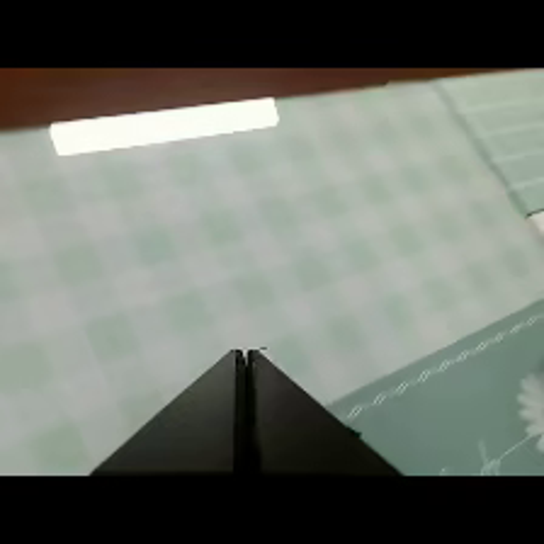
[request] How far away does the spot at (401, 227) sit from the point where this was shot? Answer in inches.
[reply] Roughly 28.7 inches
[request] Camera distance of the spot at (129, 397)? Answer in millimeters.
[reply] Roughly 502 millimeters
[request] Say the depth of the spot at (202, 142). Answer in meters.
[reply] Roughly 0.651 meters
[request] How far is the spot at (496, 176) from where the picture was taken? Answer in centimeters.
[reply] Roughly 85.3 centimeters
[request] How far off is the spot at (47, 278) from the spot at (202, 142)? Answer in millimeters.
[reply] Roughly 240 millimeters
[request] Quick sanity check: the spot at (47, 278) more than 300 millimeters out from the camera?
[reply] Yep
